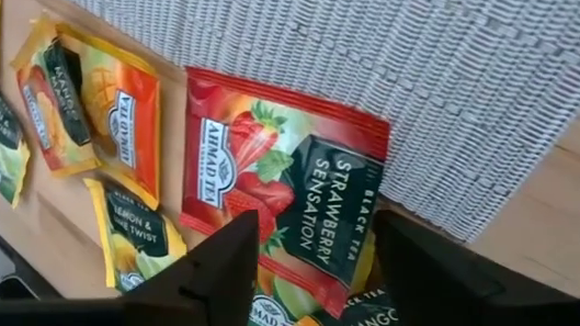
<question>Tell me: the red strawberry packet located at (284, 199) or the point at (500, 64), which is nearer the camera? Tell me briefly.</question>
<answer>The point at (500, 64) is nearer the lens.</answer>
<question>Which lies at a shorter distance from the camera: the point at (328, 120) or the point at (523, 10)? Tell me briefly.</question>
<answer>Pretty sure it's the point at (523, 10).</answer>
<question>What is the distance between the camera and the point at (49, 66) in centimeters? Tell me briefly.</question>
<answer>I'd estimate 15.8 centimeters.</answer>
<question>What's the straight distance from the point at (500, 64) over to the red strawberry packet located at (284, 199) in centimeters? Tell me briefly.</question>
<answer>About 7.0 centimeters.</answer>
<question>What's the depth to the point at (12, 4) in centimeters? Tell me briefly.</question>
<answer>Around 17.1 centimeters.</answer>
